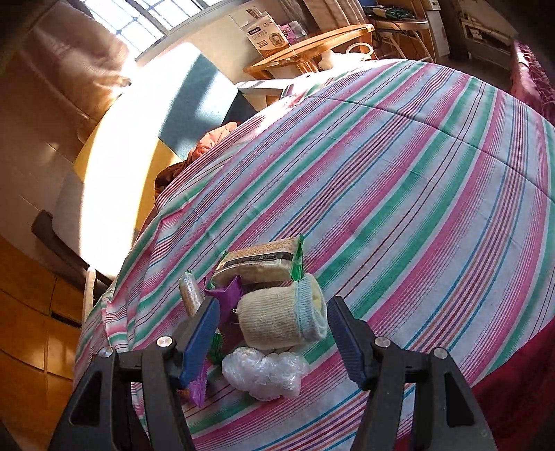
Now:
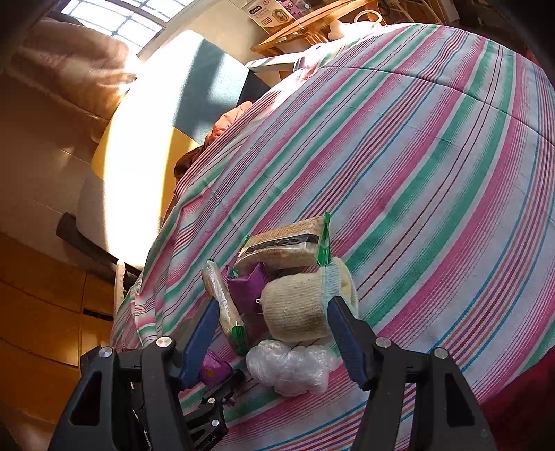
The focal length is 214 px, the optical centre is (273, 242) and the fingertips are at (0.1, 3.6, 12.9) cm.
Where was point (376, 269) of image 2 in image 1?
[344, 285]
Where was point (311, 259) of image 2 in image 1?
[285, 274]
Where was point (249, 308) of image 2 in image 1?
[224, 318]
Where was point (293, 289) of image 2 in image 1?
[269, 300]
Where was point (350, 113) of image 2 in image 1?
[330, 144]
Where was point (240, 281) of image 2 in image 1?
[217, 292]
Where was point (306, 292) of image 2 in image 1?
[281, 302]
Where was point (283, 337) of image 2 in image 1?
[258, 344]
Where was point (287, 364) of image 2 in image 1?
[262, 368]
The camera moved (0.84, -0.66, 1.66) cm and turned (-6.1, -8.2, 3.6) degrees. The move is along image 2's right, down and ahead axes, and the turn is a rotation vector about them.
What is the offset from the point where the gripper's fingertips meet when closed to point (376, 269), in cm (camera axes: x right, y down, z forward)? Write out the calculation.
In image 1: (344, 285)
Lens distortion: small
Corrected for the turn = (344, 285) rotated by (6.1, 8.2, -3.6) degrees = (381, 258)
Disparity in y = 258 - 269 = -11 px
Pixels from centre = 258 - 242 = 16 px
Depth = (focal length * move down - pixels from centre * move ahead) / disparity = (214 * (-0.66) - 16 * 1.66) / (-11) = (-141.24 - 26.56) / (-11) = -167.8 / (-11) = 15.3 cm
Right of the camera ~ 8.1 cm
Down from the camera ~ 2.1 cm
Offset = (right, down, depth) - fingertips = (8.1, 2.1, 15.3) - (0.1, 3.6, 12.9) = (8.0, -1.5, 2.4) cm
Between the fingers? no
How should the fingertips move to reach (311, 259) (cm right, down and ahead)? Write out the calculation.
In image 1: (285, 274)
Lens distortion: small
Corrected for the turn = (285, 274) rotated by (6.1, 8.2, -3.6) degrees = (317, 250)
Disparity in y = 250 - 259 = -9 px, too small to triangulate
Depth ~ 16.1 cm
Right of the camera = (x - centre x) * depth / focal length = (311 - 273) * 16.1 / 214 = 2.9 cm
Down from the camera = (y - centre y) * depth / focal length = (259 - 242) * 16.1 / 214 = 1.3 cm
Offset = (right, down, depth) - fingertips = (2.9, 1.3, 16.1) - (0.1, 3.6, 12.9) = (2.8, -2.3, 3.2) cm
Between the fingers? no
